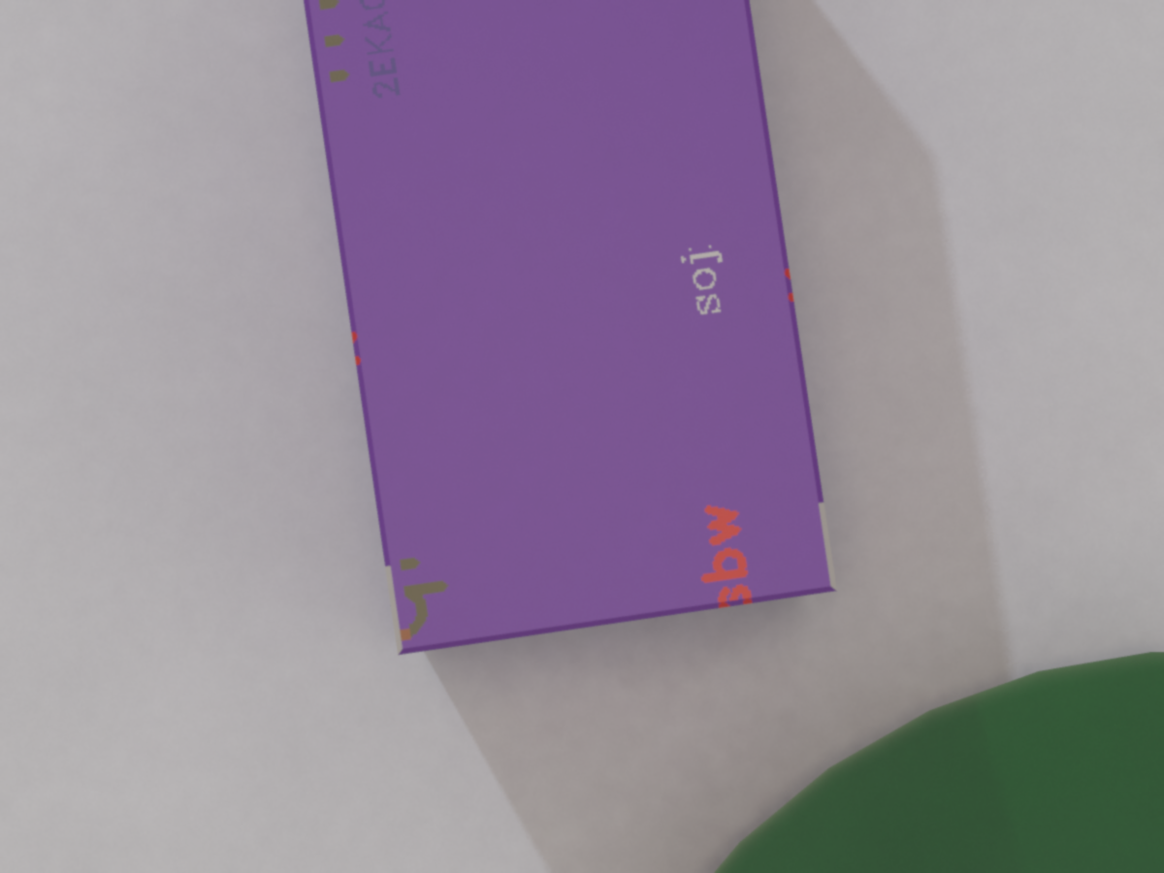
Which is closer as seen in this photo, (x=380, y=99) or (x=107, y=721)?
(x=380, y=99)

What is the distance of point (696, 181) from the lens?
57.8 cm

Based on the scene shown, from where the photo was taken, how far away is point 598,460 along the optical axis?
577 millimetres

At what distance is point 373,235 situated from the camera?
0.58m

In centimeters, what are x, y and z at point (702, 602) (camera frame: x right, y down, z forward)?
(1.7, 2.3, 57.6)

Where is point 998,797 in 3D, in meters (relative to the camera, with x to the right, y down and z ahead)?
(0.064, 0.056, 0.641)

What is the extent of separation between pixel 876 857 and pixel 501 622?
3.70 inches

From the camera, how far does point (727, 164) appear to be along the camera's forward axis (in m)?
0.58

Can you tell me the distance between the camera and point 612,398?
0.58 m

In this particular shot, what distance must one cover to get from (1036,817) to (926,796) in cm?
1.8

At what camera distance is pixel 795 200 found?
2.162 ft

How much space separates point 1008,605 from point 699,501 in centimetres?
9.7

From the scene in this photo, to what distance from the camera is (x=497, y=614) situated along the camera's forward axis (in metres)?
0.58

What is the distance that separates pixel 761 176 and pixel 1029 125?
0.09m

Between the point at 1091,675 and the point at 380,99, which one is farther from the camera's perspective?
the point at 1091,675

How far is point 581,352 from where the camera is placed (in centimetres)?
57.7

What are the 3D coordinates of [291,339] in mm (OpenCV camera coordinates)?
(-46, -15, 658)

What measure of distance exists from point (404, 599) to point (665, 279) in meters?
0.06

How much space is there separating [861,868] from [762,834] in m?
0.02

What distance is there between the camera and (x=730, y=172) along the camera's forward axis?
57.8 cm
